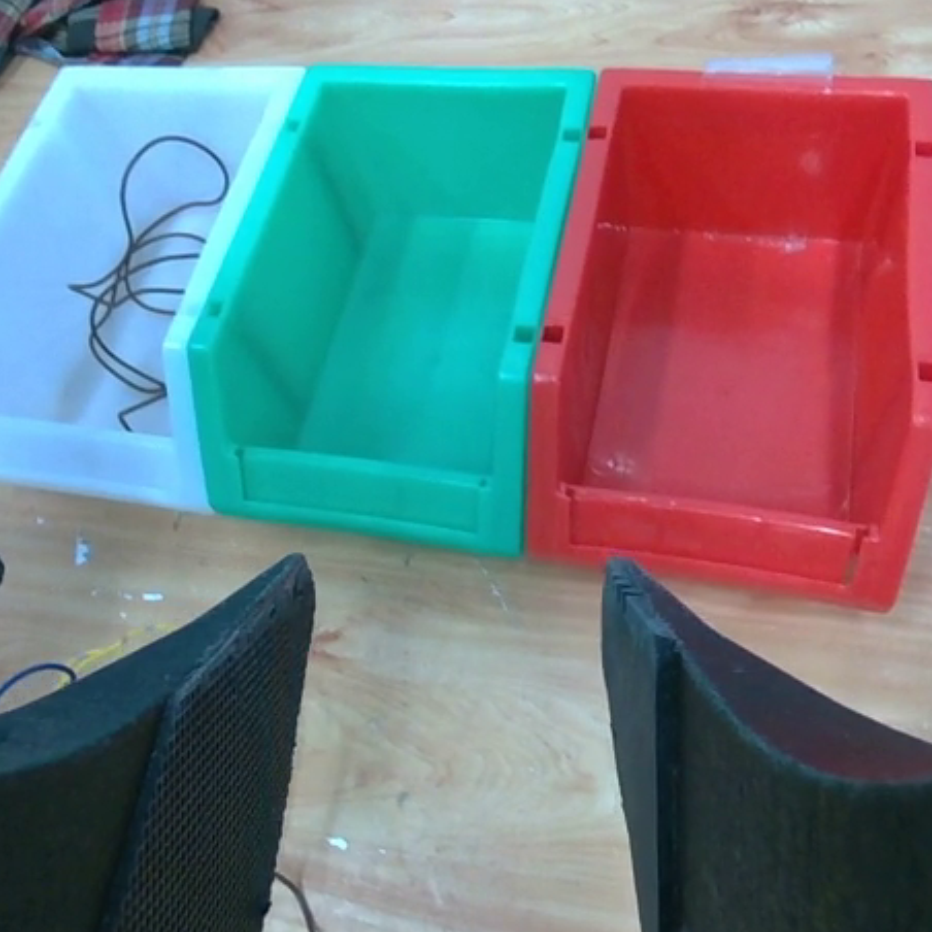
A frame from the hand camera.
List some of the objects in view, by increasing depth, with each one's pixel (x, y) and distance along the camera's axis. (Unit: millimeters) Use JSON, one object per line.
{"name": "green plastic bin", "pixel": [361, 349], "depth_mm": 389}
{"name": "black cable", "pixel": [116, 289], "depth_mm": 427}

